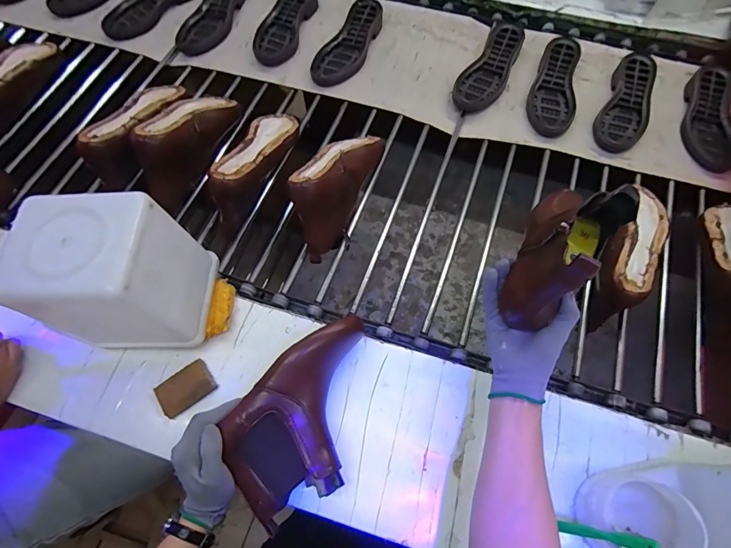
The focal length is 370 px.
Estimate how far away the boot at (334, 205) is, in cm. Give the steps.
Edge pixels: (370, 135), (311, 263)
Physical size ≈ 23.4 cm
Size in pixels = √((370 − 311)² + (263 − 135)²) = 141 px
Depth = focal length × physical size ÷ size in pixels = 370 × 23.4 ÷ 141 = 61.4 cm
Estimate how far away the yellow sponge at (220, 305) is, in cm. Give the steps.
Edge pixels: (221, 278), (209, 339)
Physical size ≈ 8.9 cm
Size in pixels = √((221 − 209)² + (339 − 278)²) = 62 px
Depth = focal length × physical size ÷ size in pixels = 370 × 8.9 ÷ 62 = 53.1 cm
